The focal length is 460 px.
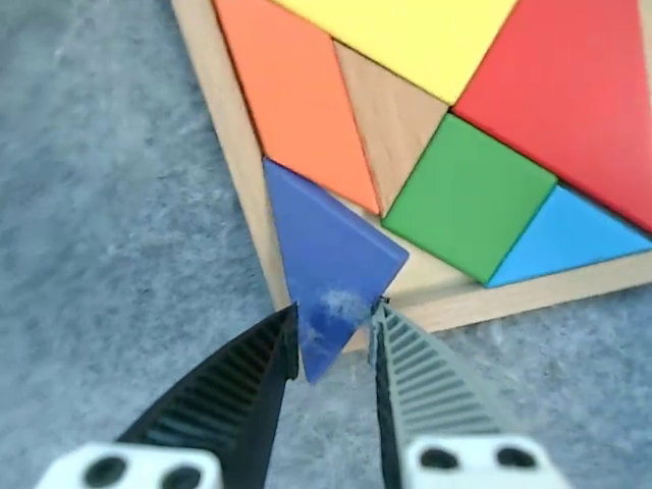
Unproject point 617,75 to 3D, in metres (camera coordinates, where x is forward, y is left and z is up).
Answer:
(0.116, -0.073, 0.043)

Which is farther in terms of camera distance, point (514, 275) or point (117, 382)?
point (117, 382)

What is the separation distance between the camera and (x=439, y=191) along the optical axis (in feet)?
0.41

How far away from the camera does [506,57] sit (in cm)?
11.6

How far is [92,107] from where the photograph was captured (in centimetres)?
13.3

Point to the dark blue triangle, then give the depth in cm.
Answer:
(326, 254), 12.9 cm

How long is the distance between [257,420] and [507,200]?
8.5 cm

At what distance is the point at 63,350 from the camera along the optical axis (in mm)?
155

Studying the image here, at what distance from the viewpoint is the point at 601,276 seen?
0.429 feet

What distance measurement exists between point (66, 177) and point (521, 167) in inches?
5.14

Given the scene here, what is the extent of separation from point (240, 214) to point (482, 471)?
95mm

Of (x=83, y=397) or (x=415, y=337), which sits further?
(x=83, y=397)

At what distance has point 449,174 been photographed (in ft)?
0.41

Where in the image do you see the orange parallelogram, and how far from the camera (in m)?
(295, 97), 0.121 m

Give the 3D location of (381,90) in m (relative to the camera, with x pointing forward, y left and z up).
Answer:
(0.120, -0.014, 0.040)

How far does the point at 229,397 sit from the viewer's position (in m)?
0.09

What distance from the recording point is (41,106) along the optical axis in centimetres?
13.3

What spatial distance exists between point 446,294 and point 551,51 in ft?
0.23

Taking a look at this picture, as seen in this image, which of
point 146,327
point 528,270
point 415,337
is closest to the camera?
point 415,337
